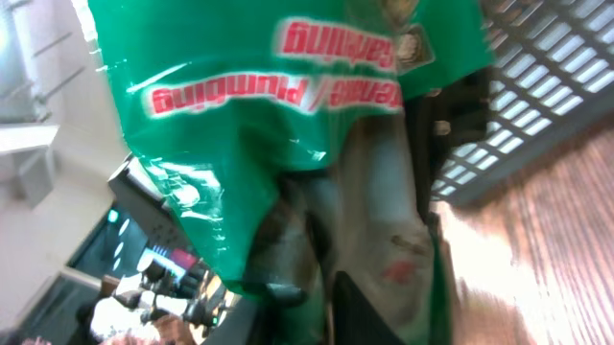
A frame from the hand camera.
How far from the camera would you say the bag at [287, 105] is? Give it in m. Tell me briefly.
Estimated at 0.071 m.
Please tell me the depth of the spot at [184, 75] as seen from the camera. Give it in m. Answer in a sentence.
The depth is 0.064 m.
Depth of the spot at [21, 42] from the viewer? Give it in m. Tell me briefly.
Around 2.048 m.
Compared to the spot at [430, 117], how much farther from the lens is the spot at [512, 36]? Give it in m. Answer in a sentence.
That's about 0.179 m.
